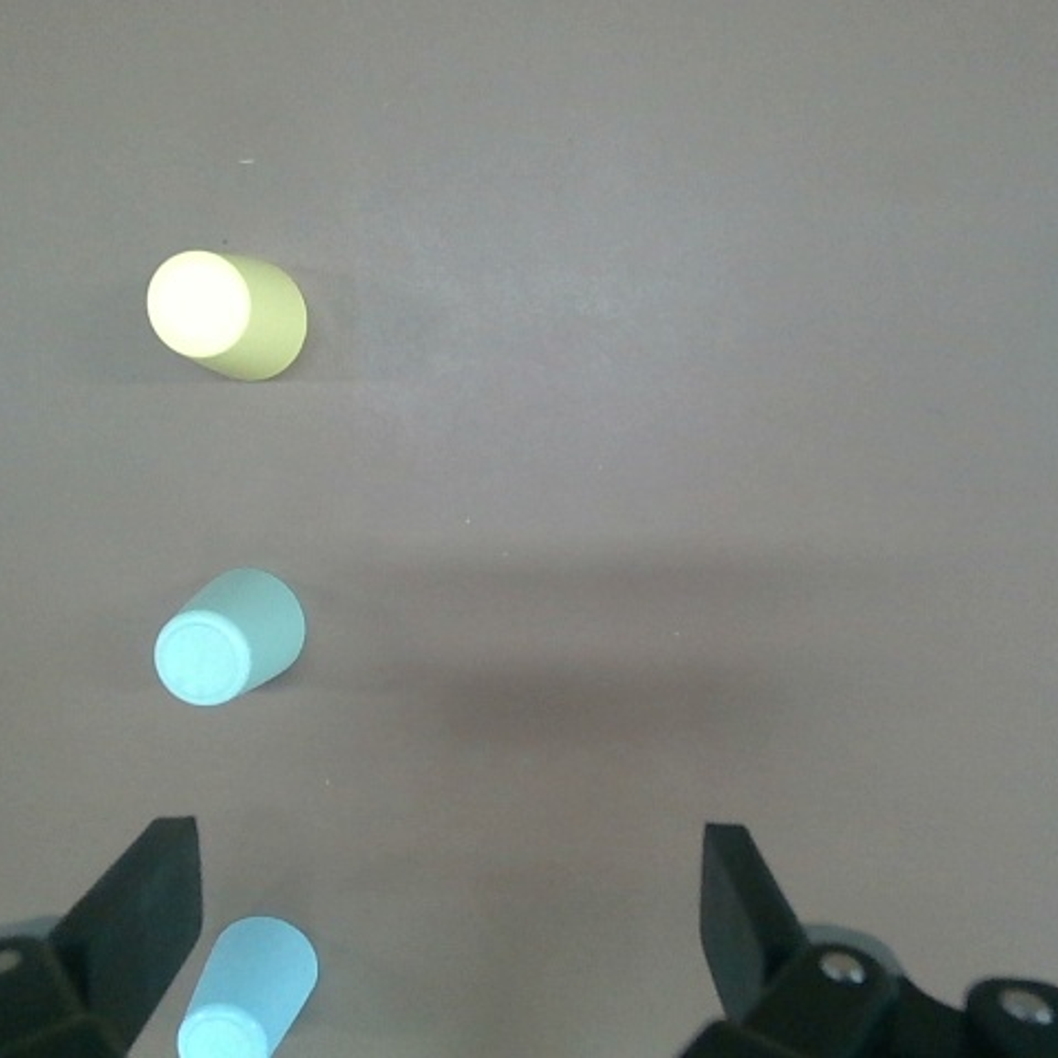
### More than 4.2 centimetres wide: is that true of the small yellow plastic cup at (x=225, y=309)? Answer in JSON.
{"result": true}

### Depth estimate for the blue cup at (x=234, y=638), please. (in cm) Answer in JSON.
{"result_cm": 48.0}

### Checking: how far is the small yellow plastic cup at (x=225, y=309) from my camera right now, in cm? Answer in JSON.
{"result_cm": 44.1}

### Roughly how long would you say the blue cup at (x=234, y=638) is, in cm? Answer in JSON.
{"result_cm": 9.7}

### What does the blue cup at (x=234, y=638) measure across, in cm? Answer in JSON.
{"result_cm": 6.4}

